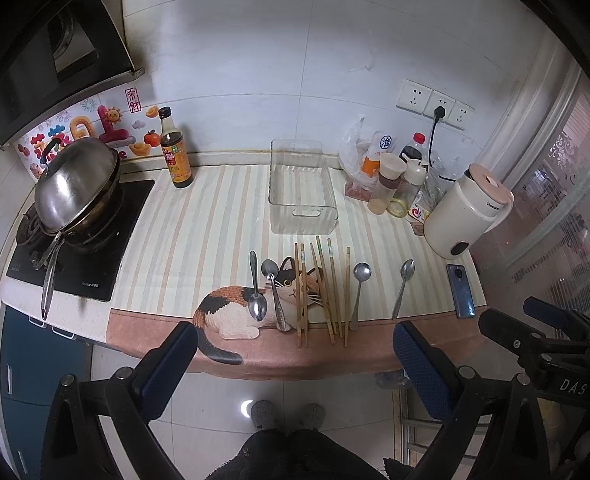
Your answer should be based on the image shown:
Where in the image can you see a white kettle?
[465,211]

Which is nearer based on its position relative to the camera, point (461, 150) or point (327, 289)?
point (327, 289)

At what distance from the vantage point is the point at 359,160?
2.065 feet

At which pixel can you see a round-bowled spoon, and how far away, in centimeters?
(359,292), 50.1 centimeters

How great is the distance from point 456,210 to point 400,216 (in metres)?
0.187

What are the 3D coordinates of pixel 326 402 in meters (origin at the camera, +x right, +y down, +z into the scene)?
(0.162, 0.823, 0.991)

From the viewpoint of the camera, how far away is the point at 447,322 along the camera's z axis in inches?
18.58

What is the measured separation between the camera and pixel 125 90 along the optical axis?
43.1 centimetres

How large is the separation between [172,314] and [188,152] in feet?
1.636

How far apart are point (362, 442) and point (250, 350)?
106.0cm

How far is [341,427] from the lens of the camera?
912mm

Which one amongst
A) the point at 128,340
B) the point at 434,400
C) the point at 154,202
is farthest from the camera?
the point at 154,202

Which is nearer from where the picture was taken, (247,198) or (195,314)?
(195,314)

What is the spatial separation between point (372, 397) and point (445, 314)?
33.57 inches

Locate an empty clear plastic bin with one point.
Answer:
(301, 188)

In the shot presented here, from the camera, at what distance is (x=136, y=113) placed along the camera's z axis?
0.504m

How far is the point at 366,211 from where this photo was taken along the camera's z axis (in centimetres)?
64.2

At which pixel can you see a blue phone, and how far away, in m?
[460,290], 0.516 m

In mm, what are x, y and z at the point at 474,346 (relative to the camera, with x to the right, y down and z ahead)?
(510, 293, 474)

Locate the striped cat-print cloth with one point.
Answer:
(200, 223)

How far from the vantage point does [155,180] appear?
2.108 ft

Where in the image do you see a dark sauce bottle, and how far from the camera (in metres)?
(174, 150), 0.524 metres

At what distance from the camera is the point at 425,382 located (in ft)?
0.238
